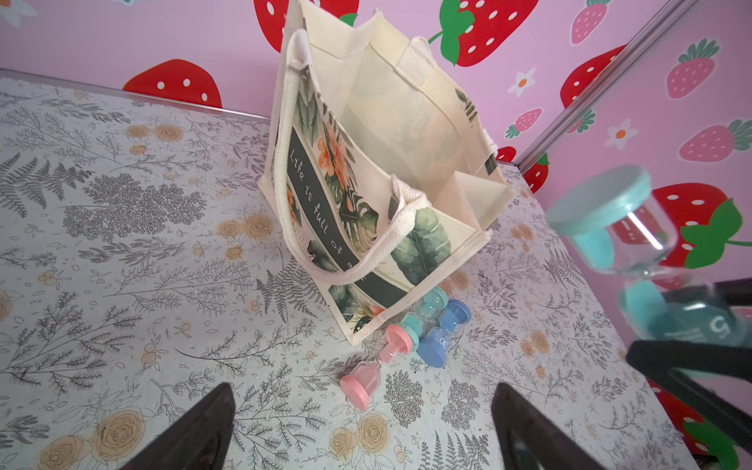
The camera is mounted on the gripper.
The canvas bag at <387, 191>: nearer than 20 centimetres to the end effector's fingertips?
Yes.
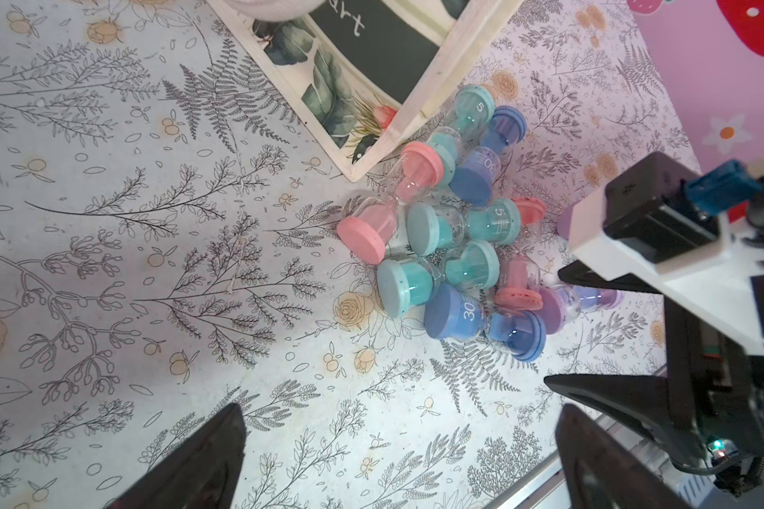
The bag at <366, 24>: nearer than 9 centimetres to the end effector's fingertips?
No.
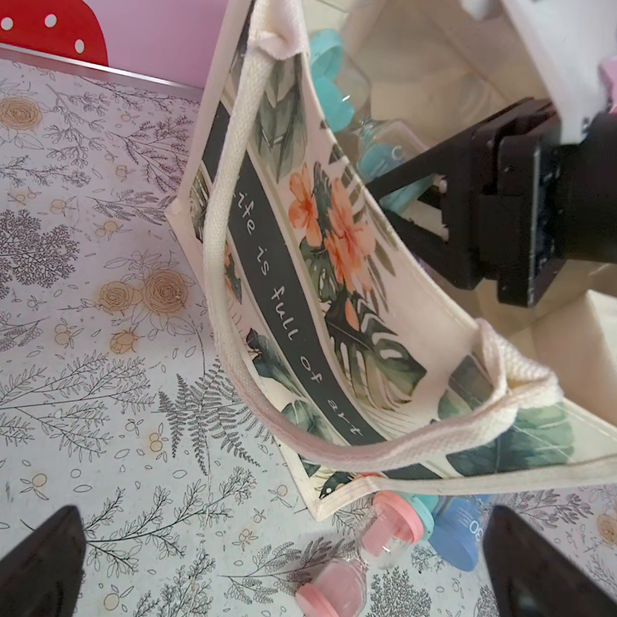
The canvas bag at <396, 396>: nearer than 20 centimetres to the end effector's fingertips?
Yes.
